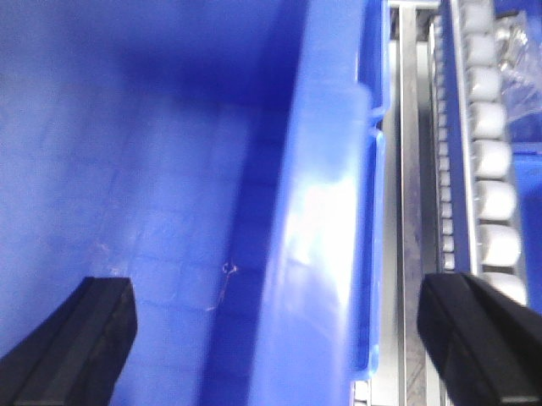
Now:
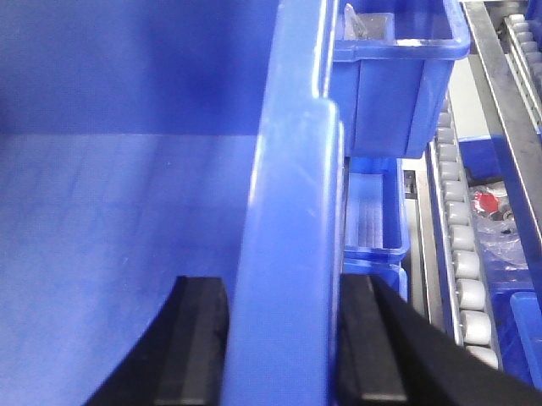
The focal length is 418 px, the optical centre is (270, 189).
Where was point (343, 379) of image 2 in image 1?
on the gripper
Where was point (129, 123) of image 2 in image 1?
out of view
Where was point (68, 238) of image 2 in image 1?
out of view
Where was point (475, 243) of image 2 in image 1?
[499, 90]
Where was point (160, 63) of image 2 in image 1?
out of view
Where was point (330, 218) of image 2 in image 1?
moved
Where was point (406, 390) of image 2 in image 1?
on the gripper
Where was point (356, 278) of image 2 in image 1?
on the gripper
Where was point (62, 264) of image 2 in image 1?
out of view
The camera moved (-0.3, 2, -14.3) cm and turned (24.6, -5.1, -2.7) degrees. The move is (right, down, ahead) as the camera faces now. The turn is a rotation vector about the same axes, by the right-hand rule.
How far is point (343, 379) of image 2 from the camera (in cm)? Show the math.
In image 1: it moves with the camera, so can't triangulate
Estimated depth: about 8.1 cm
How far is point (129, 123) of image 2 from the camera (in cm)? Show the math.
In image 1: out of view, so can't triangulate
Estimated depth: about 32.2 cm
